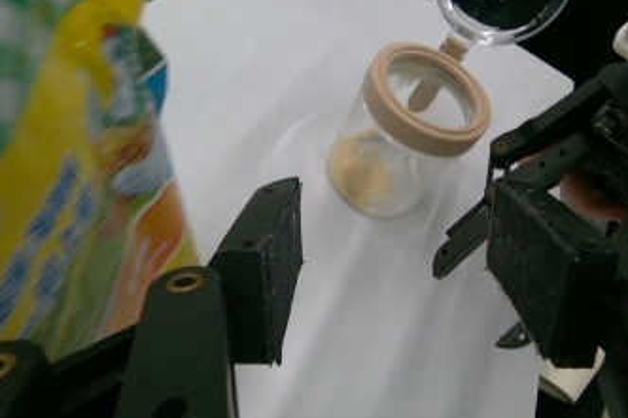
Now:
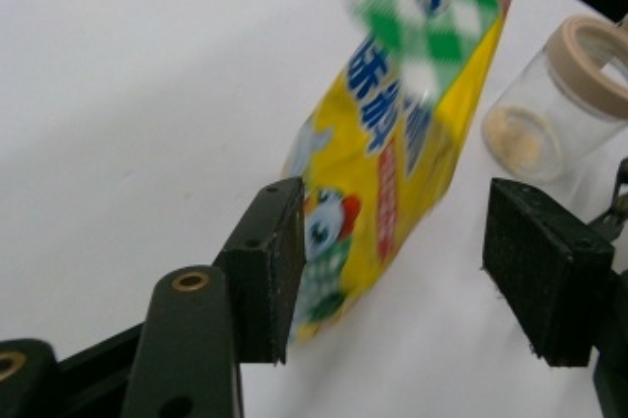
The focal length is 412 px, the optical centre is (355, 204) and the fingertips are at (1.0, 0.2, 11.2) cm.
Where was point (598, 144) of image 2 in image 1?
[442, 172]
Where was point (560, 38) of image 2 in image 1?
[371, 79]
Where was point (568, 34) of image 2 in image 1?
[379, 73]
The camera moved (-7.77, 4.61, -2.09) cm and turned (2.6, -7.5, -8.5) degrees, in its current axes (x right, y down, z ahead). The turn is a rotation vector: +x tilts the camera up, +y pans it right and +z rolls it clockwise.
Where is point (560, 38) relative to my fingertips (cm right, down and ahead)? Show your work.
Same point in image 1: (371, 79)
Lens distortion: small
With the camera's turn undone = (371, 79) rotated by (-2.6, 7.5, 8.5) degrees = (442, 105)
Shift in x = 442 - 560 = -118 px
Pixels from centre = 442 - 355 = 87 px
Depth = (focal length · move right - pixels from centre · move ahead) / shift = (412 · (-7.77) - 87 · (-2.09)) / (-118) = (-3201.24 - (-181.83)) / (-118) = -3019.41 / (-118) = 25.6 cm
Right of the camera ≈ 12.9 cm
Down from the camera ≈ -10.4 cm
Offset = (right, down, depth) - fingertips = (12.9, -10.4, 25.6) - (1.0, 0.2, 11.2) = (11.9, -10.6, 14.4) cm
Is that point where the fingertips would close? no
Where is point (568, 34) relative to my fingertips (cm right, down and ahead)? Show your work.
Same point in image 1: (379, 73)
Lens distortion: small
With the camera's turn undone = (379, 73) rotated by (-2.6, 7.5, 8.5) degrees = (451, 100)
Shift in x = 451 - 568 = -117 px
Pixels from centre = 451 - 355 = 96 px
Depth = (focal length · move right - pixels from centre · move ahead) / shift = (412 · (-7.77) - 96 · (-2.09)) / (-117) = (-3201.24 - (-200.64)) / (-117) = -3000.6 / (-117) = 25.6 cm
Right of the camera ≈ 13.3 cm
Down from the camera ≈ -10.7 cm
Offset = (right, down, depth) - fingertips = (13.3, -10.7, 25.6) - (1.0, 0.2, 11.2) = (12.3, -10.9, 14.4) cm
Is that point where the fingertips would close? no
